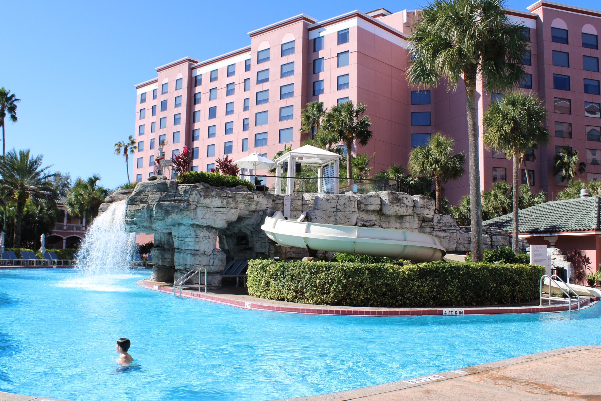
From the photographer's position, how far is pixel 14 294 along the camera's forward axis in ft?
56.7

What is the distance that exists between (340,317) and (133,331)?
524 centimetres

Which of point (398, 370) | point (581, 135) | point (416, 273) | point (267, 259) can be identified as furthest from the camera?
point (581, 135)

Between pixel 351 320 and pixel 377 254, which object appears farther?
pixel 377 254

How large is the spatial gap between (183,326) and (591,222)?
19.8 meters

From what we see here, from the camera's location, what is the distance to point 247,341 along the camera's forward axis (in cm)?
945

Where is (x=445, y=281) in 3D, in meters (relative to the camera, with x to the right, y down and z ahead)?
(4.39, 2.46, 13.99)

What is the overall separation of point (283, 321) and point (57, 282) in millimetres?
15844

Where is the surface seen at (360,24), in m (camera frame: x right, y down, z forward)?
(5.09, -14.99, 39.72)

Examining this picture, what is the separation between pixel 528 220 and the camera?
87.7 ft

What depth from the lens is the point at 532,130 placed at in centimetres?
2295

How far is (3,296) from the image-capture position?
1640 centimetres

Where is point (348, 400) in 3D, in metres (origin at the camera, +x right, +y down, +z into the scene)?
(0.49, 2.05, 4.72)

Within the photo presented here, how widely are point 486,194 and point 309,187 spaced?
18.6m

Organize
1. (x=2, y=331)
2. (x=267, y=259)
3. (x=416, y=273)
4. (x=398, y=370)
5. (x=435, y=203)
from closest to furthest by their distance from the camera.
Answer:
(x=398, y=370)
(x=2, y=331)
(x=416, y=273)
(x=267, y=259)
(x=435, y=203)

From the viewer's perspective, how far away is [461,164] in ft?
99.8

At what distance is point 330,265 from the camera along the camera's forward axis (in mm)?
13881

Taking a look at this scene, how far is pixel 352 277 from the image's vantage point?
532 inches

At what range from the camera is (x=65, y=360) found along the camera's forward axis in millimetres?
7810

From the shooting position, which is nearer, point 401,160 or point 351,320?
point 351,320

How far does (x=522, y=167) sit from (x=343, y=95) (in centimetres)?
1697

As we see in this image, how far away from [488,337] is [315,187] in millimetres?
12528

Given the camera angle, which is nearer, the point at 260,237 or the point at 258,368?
the point at 258,368
